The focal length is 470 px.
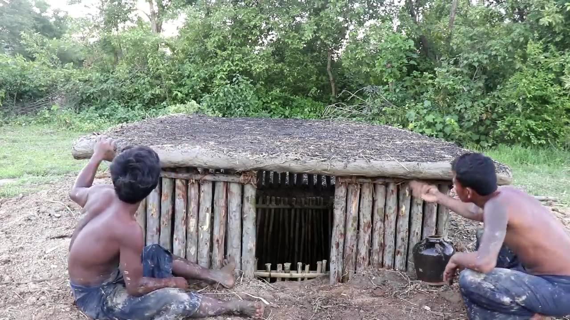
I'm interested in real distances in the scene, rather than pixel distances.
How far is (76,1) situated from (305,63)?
26.7 ft

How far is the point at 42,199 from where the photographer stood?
236 inches

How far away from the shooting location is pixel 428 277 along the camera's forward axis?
380 centimetres

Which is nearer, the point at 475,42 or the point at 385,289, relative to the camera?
the point at 385,289

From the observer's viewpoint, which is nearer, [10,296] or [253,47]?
[10,296]

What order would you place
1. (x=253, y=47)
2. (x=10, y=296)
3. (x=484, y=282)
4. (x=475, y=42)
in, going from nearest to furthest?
(x=484, y=282) < (x=10, y=296) < (x=475, y=42) < (x=253, y=47)

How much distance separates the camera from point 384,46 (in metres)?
11.7

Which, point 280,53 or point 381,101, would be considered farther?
point 280,53

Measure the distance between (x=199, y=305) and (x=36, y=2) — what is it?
23.9 m

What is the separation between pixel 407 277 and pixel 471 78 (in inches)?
322

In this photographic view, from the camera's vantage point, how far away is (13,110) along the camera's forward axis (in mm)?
13414

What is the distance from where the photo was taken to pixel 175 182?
3930mm

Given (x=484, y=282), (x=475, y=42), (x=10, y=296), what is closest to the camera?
(x=484, y=282)

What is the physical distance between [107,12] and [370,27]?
870 centimetres

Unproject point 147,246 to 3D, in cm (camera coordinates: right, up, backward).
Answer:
(-106, -67, -358)

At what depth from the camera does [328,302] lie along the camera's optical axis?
3688 millimetres

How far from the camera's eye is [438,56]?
12.8 m

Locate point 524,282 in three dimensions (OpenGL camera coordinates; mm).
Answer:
(1497, -769, -2914)

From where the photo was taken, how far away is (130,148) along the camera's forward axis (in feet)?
10.0

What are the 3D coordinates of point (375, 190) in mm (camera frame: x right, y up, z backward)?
(768, -262, -3955)

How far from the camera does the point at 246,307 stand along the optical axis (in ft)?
11.1

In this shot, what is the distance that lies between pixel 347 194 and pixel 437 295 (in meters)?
1.09

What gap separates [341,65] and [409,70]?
2177 millimetres
